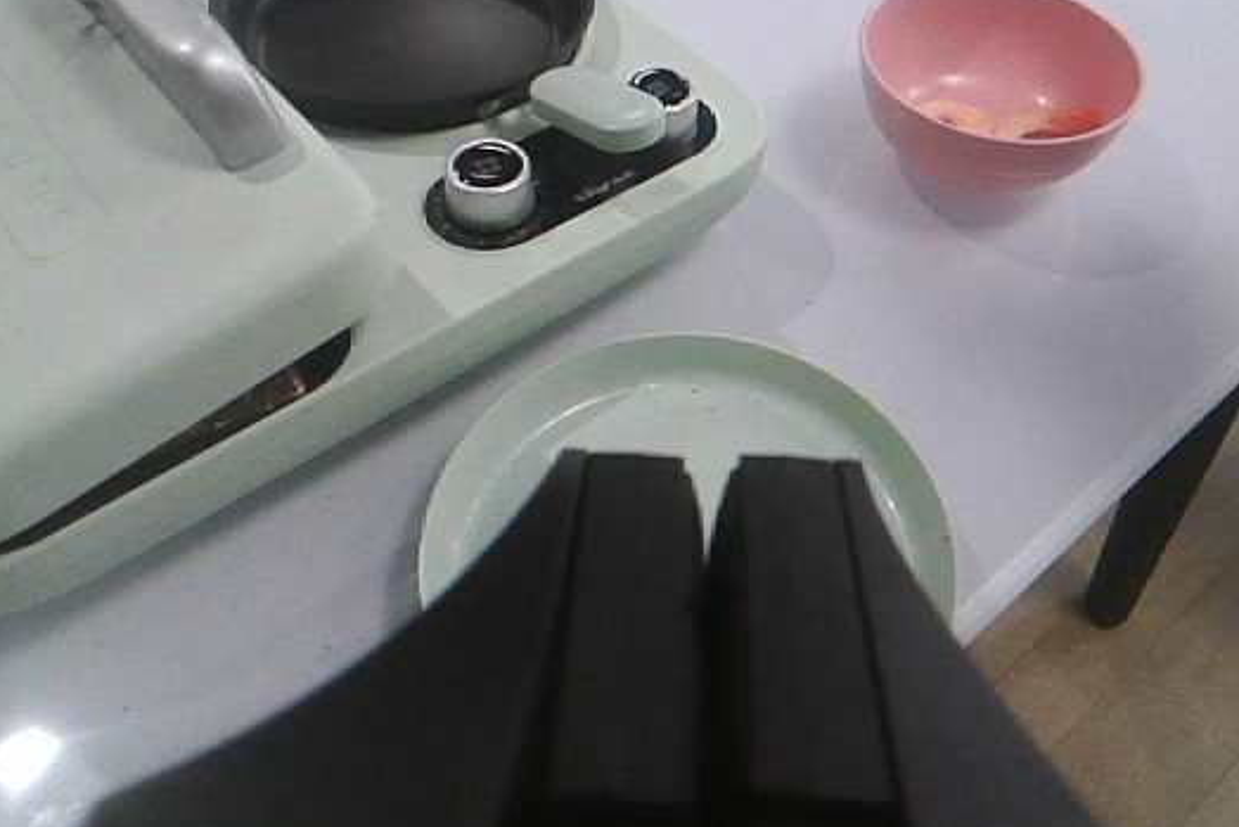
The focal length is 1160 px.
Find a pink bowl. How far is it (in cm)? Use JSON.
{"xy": [1012, 48], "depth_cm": 60.2}
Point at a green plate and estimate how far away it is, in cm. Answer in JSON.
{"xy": [707, 399], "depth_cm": 46.5}
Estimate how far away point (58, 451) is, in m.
0.33
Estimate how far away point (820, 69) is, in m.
0.63
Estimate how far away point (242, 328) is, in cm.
35.4
